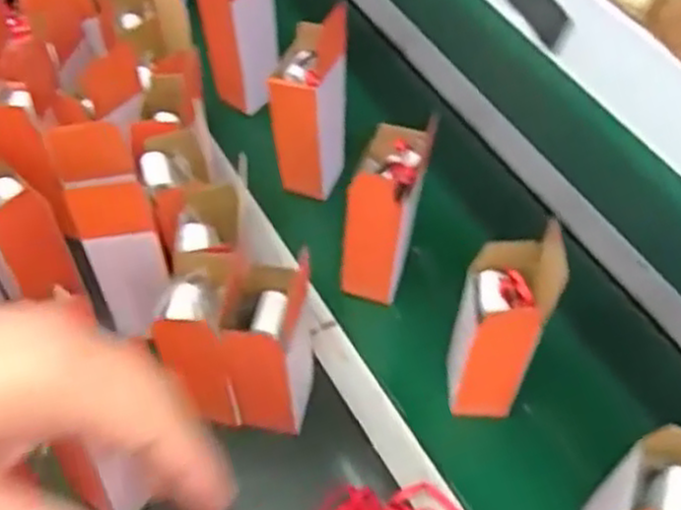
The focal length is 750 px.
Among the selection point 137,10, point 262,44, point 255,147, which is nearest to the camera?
point 137,10

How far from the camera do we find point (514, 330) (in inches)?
23.83

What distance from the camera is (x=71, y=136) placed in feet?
2.114

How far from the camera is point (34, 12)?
2.571 ft

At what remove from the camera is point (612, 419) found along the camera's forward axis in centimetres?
71.4

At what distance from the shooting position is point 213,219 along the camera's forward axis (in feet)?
2.187

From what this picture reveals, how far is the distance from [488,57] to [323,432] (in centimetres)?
66.6

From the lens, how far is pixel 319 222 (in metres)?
1.075

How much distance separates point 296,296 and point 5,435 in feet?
1.156

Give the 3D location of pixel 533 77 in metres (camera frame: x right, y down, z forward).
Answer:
(0.290, -0.267, 1.126)

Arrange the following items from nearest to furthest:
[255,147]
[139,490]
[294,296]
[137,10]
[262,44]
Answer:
[294,296] < [139,490] < [137,10] < [262,44] < [255,147]

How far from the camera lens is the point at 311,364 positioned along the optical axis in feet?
2.496

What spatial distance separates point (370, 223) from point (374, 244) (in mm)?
28

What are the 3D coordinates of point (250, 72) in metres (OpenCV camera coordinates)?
(-0.112, -0.228, 0.947)

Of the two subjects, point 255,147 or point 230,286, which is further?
point 255,147

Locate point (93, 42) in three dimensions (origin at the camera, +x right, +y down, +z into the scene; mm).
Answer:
(-273, -234, 843)

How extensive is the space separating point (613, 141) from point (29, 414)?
1001mm

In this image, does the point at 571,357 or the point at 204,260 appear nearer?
the point at 204,260

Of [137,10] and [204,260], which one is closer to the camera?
[204,260]

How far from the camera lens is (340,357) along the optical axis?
75.9cm

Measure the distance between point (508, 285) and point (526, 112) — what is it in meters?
0.601

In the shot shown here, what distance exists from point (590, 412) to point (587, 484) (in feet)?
0.231

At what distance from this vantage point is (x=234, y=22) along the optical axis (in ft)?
2.918
